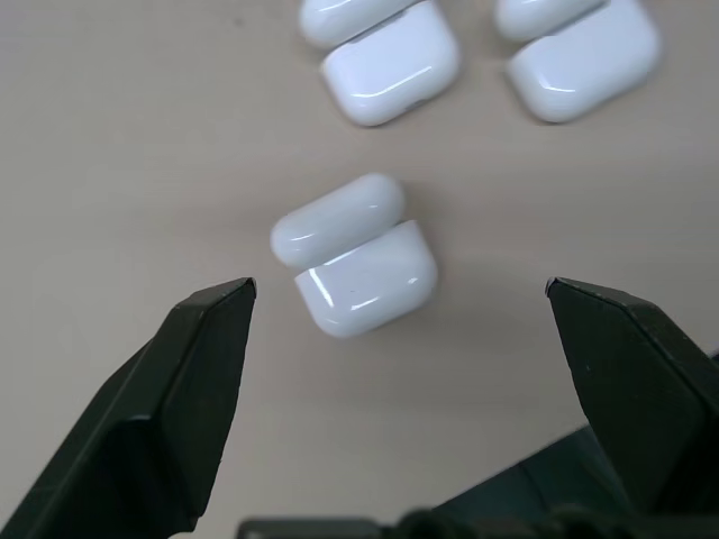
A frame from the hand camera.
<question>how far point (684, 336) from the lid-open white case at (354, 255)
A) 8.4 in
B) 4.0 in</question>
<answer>B) 4.0 in</answer>
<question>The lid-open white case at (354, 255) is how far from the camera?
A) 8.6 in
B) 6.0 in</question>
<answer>B) 6.0 in</answer>
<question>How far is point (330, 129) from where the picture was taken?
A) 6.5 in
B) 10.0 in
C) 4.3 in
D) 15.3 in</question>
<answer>A) 6.5 in</answer>
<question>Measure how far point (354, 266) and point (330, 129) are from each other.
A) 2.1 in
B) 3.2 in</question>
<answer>A) 2.1 in</answer>
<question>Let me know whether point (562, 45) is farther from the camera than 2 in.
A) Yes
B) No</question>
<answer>A) Yes</answer>
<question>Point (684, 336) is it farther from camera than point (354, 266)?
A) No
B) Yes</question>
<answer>A) No</answer>
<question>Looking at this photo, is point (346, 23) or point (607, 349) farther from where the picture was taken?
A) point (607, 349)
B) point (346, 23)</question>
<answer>B) point (346, 23)</answer>
